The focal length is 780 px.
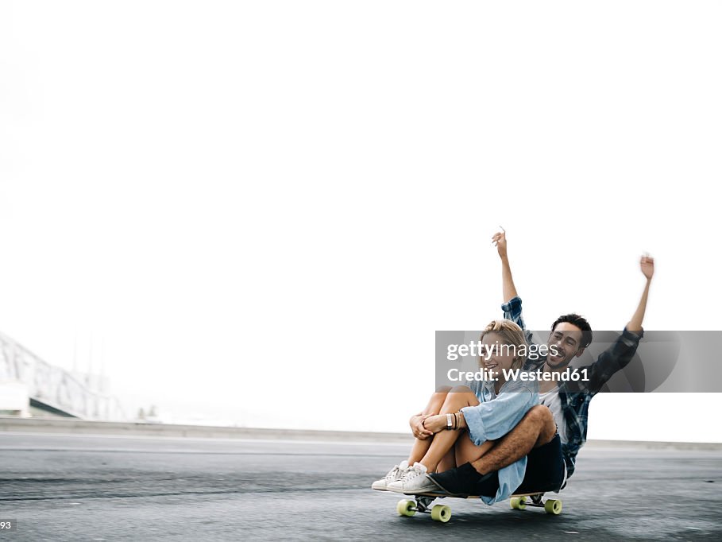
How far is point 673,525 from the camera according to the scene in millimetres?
4637

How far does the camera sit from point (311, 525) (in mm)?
4010

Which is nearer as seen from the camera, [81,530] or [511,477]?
[81,530]

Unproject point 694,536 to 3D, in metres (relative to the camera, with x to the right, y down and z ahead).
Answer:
(1.79, 1.42, 4.18)

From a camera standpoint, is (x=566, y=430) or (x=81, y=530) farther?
(x=566, y=430)

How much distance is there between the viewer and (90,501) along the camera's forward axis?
4.67 metres

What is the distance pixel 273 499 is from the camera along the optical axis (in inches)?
205

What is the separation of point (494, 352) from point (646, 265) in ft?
3.49

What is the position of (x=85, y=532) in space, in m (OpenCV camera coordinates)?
(-1.25, 1.18, 3.51)

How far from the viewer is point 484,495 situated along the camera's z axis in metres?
4.22

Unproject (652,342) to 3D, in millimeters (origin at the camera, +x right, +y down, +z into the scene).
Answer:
(1655, 408, 4425)

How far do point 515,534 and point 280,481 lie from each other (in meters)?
2.97

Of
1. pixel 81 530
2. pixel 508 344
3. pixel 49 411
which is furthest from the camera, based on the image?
pixel 49 411

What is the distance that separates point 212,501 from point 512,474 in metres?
1.92

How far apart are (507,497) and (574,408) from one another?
682 mm

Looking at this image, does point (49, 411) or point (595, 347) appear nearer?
point (595, 347)

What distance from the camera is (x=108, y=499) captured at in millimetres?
4779

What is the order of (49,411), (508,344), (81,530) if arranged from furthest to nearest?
(49,411)
(508,344)
(81,530)

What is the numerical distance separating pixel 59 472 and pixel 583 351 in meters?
4.35

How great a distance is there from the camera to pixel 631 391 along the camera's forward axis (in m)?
4.33

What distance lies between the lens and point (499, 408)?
161 inches

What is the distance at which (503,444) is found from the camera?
415 cm

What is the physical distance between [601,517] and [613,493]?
1944mm
